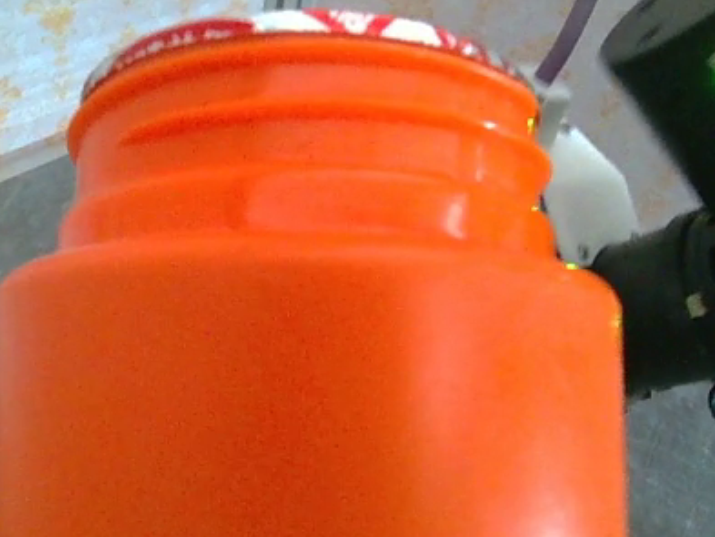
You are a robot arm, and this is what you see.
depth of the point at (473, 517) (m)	0.050
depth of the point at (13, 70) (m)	0.530
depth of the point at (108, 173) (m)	0.060
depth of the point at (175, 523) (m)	0.047
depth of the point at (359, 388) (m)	0.048
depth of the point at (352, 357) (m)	0.049
